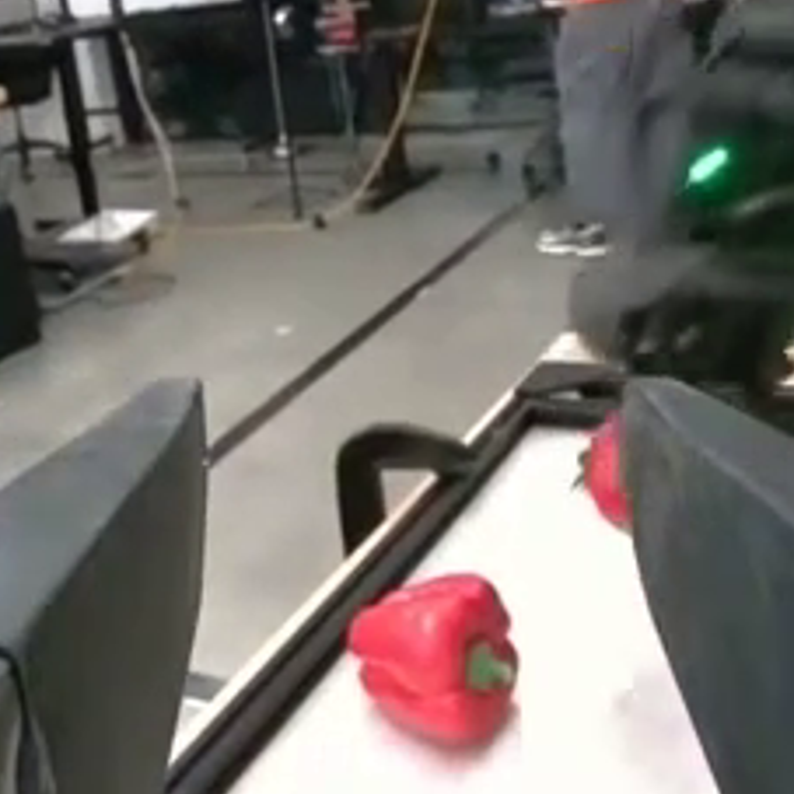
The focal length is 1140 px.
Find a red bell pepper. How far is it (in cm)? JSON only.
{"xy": [431, 648], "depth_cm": 51.9}
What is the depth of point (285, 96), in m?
4.799
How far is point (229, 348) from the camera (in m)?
3.389
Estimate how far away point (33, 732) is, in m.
0.060
